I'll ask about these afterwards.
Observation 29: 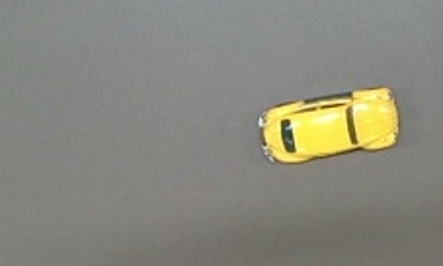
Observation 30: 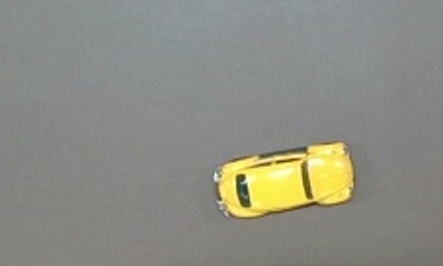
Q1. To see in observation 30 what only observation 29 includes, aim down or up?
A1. down

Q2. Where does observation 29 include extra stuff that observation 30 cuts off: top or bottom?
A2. bottom

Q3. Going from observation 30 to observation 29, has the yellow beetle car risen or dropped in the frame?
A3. risen

